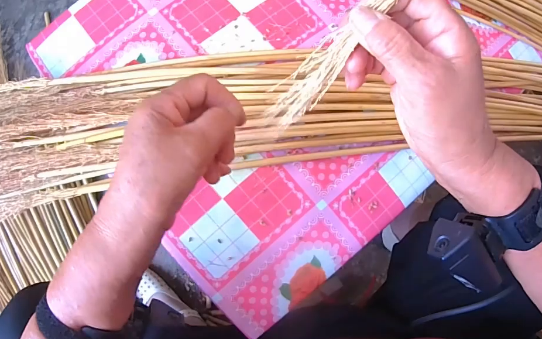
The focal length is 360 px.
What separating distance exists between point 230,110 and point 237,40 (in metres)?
0.18

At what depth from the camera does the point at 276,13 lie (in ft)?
1.29

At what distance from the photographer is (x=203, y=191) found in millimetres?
370

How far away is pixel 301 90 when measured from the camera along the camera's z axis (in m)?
0.22

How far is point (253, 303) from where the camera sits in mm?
363

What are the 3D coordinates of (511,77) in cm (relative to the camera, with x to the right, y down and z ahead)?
(33.5, -14.5, 41.9)

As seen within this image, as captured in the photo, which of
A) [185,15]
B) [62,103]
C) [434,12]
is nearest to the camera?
[434,12]

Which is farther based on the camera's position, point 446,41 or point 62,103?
point 62,103

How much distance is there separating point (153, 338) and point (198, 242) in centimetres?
13.6

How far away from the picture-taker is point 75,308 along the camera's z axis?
0.19m

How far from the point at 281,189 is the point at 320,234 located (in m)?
0.06

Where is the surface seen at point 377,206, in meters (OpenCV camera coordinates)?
(0.118, 0.040, 0.387)

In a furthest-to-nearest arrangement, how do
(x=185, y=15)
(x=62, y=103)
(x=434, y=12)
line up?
(x=185, y=15), (x=62, y=103), (x=434, y=12)

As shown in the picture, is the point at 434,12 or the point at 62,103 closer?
the point at 434,12

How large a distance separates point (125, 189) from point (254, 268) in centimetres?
20.6

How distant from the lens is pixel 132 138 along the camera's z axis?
0.679ft

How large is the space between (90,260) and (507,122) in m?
0.50

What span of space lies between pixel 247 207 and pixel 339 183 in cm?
10.3

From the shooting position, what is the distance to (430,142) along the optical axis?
0.19 m

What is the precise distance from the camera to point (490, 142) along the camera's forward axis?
18.8 centimetres

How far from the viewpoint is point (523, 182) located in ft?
0.61

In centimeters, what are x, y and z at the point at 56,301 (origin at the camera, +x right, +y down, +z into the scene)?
(-14.1, 7.9, 19.0)
